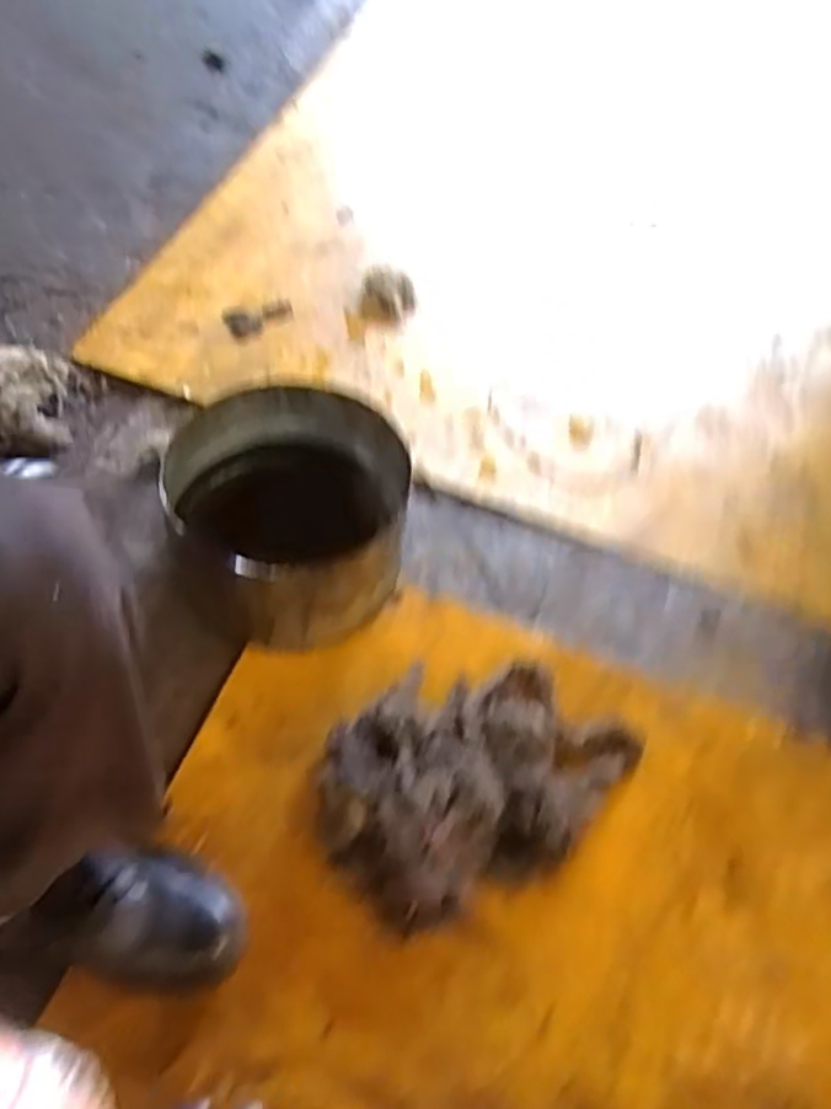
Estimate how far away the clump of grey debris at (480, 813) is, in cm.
76.0
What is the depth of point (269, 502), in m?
0.768
